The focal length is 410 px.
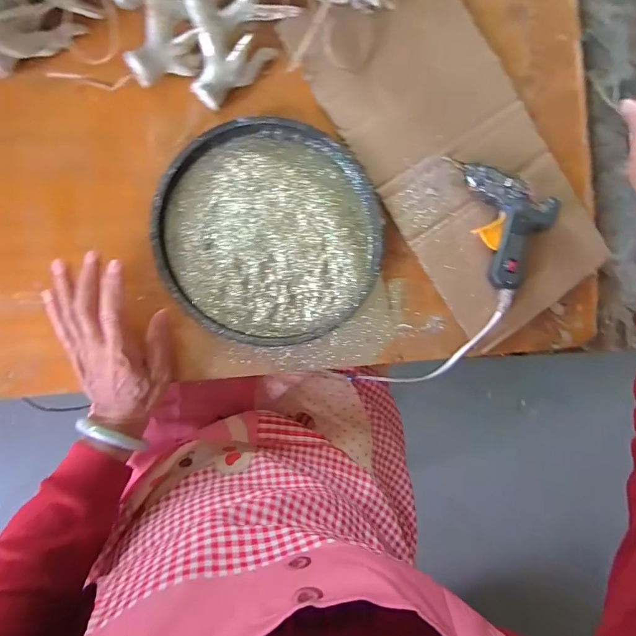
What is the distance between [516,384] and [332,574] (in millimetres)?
1062

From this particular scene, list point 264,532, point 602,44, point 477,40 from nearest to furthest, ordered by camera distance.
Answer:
point 264,532 < point 477,40 < point 602,44

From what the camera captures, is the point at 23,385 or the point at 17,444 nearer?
the point at 23,385

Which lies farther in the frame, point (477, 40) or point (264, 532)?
point (477, 40)

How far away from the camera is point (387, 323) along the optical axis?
0.457m

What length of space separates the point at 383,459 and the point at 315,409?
10.7 centimetres

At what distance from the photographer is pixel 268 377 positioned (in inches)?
23.02

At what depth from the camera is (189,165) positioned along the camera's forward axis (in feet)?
1.372

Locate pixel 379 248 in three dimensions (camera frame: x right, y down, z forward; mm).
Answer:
(66, -76, 443)

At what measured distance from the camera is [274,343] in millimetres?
425

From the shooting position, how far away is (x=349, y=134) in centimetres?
44.6

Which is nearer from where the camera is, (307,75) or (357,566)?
(357,566)

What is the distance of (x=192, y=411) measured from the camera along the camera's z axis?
1.692ft

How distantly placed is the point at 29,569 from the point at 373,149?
496 mm

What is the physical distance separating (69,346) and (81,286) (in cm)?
6.2

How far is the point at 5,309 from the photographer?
40.4 cm

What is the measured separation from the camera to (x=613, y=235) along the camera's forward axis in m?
0.536

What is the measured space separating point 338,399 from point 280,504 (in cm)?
19.6

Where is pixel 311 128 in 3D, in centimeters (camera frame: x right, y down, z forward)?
(-0.7, -19.8, 42.8)

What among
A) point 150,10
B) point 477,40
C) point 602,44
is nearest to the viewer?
point 150,10

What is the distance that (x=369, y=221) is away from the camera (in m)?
0.447

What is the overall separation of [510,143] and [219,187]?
1.102 ft

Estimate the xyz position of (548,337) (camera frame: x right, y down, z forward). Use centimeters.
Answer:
(27.2, 2.3, 48.3)
